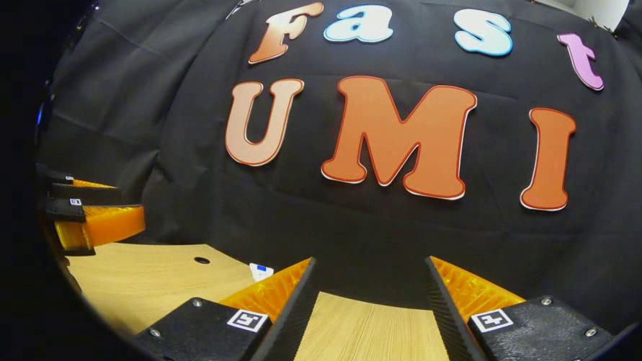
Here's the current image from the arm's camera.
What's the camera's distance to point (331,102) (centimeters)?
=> 62.0
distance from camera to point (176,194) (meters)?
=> 0.891
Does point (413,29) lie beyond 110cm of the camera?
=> No.
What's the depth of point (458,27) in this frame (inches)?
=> 18.4
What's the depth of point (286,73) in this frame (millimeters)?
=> 690
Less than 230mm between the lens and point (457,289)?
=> Yes.
